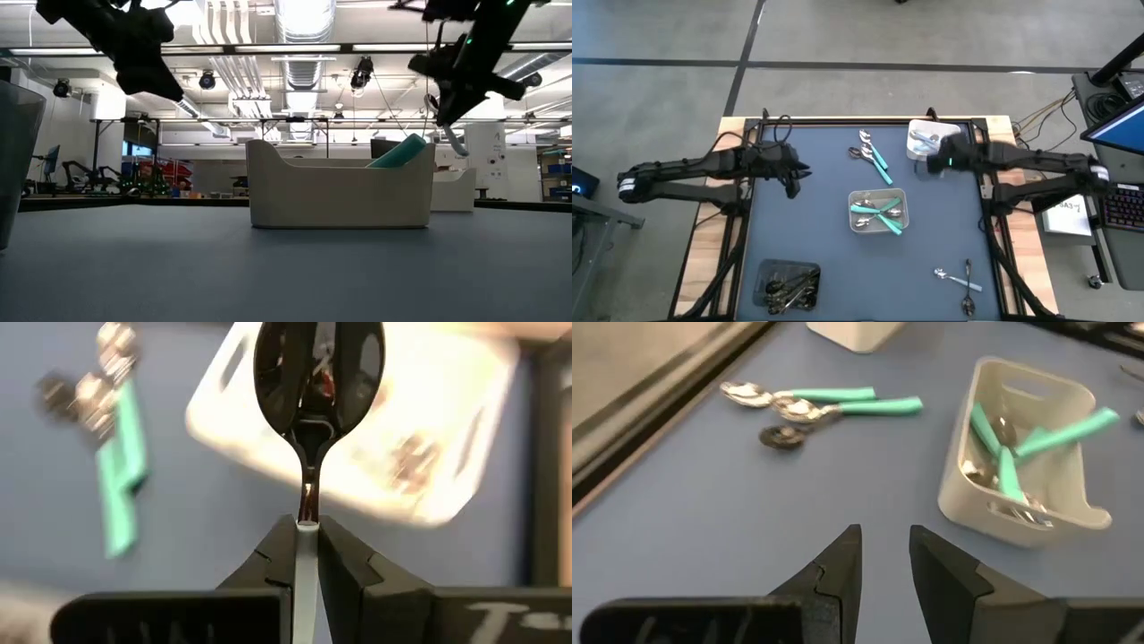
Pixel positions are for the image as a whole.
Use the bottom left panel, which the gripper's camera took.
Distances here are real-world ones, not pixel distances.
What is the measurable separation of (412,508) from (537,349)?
0.216 m

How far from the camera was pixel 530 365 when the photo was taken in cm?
26.7

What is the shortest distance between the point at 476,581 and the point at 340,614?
0.713 feet

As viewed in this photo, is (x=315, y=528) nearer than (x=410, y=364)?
Yes

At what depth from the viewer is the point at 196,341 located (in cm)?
32.8

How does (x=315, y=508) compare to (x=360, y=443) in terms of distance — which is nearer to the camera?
(x=315, y=508)

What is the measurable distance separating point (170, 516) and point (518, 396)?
34.2 cm

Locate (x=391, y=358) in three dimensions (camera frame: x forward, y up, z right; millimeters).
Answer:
(249, 107, 93)

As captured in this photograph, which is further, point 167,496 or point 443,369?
point 167,496

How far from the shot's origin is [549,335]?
0.855ft

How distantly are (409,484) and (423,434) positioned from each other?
5.1cm

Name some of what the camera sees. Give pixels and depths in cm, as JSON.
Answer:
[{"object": "spoon", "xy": [318, 362], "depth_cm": 7.5}]

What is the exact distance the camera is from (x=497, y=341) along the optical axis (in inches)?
10.66

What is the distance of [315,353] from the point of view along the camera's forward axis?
74 millimetres

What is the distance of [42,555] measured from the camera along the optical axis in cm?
27.9

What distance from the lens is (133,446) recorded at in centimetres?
28.6

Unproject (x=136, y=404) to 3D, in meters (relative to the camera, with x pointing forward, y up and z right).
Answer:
(0.313, 0.084, -0.161)

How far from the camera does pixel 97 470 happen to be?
0.974ft
